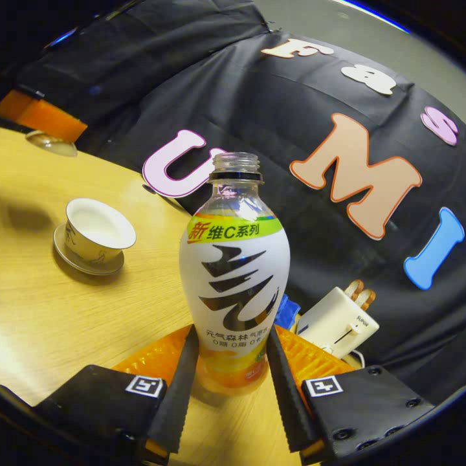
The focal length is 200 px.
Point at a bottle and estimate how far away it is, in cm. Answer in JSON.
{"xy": [235, 243], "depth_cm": 8.8}
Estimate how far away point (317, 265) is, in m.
0.549
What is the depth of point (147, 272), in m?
0.259
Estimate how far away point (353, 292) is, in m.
0.410
